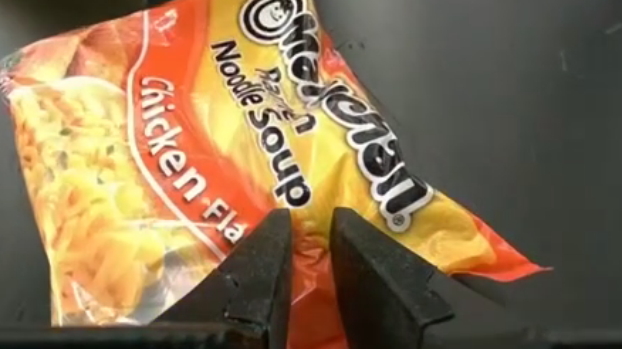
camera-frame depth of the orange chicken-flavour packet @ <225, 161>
10.0 cm

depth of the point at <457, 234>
9.8 cm

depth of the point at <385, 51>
14.8 cm

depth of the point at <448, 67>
14.3 cm

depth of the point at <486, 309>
6.5 cm

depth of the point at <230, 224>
9.3 cm

